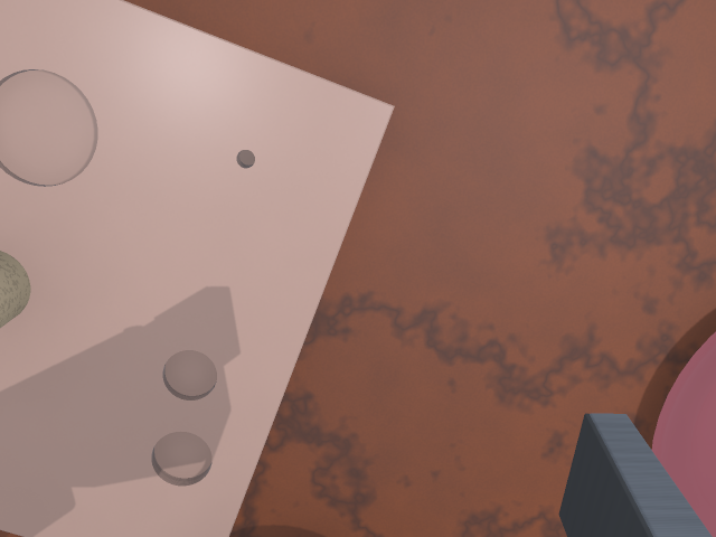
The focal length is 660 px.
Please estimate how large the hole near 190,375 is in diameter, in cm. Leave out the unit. 2
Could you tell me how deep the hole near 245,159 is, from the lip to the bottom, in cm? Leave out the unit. 1
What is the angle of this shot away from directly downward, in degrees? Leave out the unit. 15
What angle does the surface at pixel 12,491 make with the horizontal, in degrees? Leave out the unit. 0
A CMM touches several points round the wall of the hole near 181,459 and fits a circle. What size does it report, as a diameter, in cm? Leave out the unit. 2
